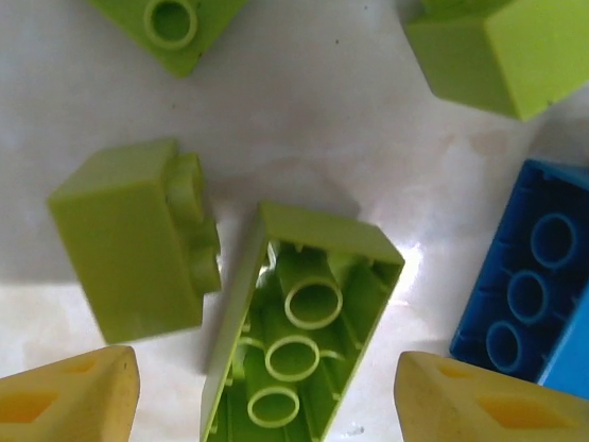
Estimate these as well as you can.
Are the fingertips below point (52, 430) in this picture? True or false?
False

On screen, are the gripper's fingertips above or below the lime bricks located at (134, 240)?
Below

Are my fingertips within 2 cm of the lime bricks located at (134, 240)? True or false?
False

